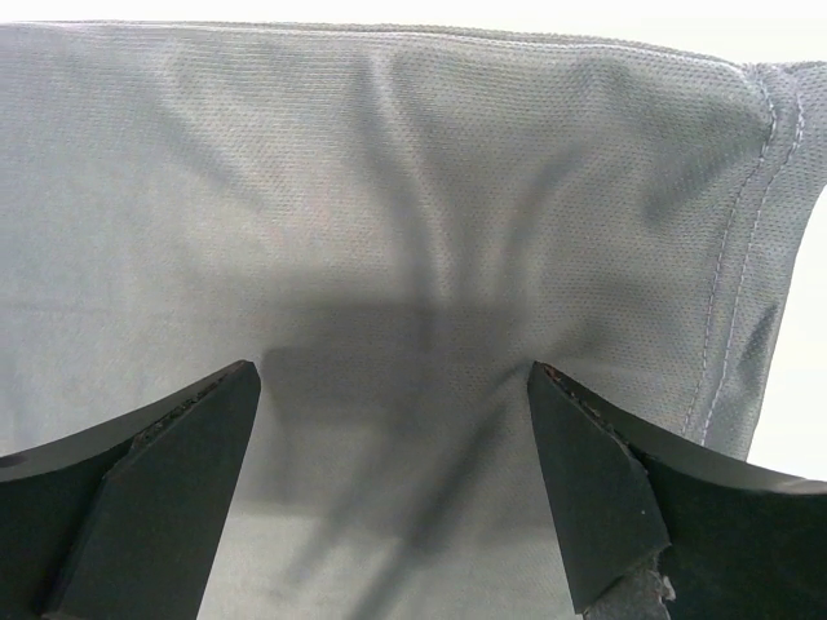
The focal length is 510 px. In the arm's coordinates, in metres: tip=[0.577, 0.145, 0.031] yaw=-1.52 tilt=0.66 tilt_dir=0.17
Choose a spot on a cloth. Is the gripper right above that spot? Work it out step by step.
Cloth: at (392, 216)
Spot straight below the gripper: (395, 366)
Error right in the image ≈ -0.001 m
Error up in the image ≈ 0.045 m
Image right, in the arm's axes = (cos(yaw), sin(yaw)) = (cos(-1.52), sin(-1.52)) = (0.051, -0.999)
Image up, in the arm's axes = (-sin(yaw), cos(yaw)) = (0.999, 0.051)
Move = error right × image right + error up × image up = -0.001 × (0.051, -0.999) + 0.045 × (0.999, 0.051) = (0.045, 0.003) m
New position = tip + move = (0.577, 0.145) + (0.045, 0.003) = (0.622, 0.148) m
Distance to move = √(0.045² + 0.003²) = 0.045 m
Lined up (within 0.02 m)? 0.045 ≥ 0.02, so no
